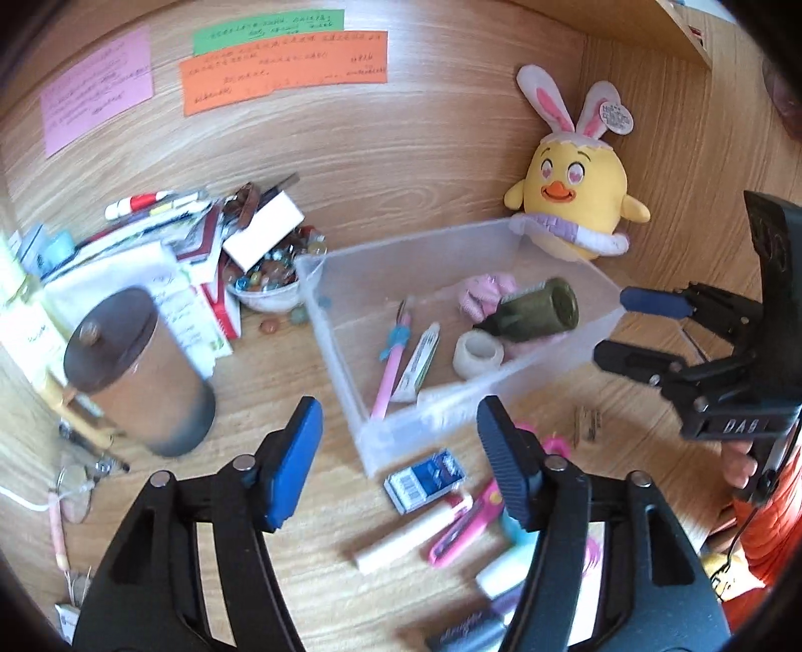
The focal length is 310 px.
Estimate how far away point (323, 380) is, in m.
0.251
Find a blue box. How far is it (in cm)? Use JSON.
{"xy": [425, 478], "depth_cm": 18.9}
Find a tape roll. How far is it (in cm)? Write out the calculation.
Position in the image: (479, 353)
Edge pixels: (452, 362), (501, 342)
Apparent span = √((501 − 452)² + (362 − 342)²) = 53 px
True span ≈ 4.3 cm
Distance = focal length × true span ÷ apparent span = 310 × 4.3 ÷ 53 = 25.2 cm
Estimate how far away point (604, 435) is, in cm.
21.0
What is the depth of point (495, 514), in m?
0.169
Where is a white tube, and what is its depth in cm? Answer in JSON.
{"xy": [420, 358], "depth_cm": 24.6}
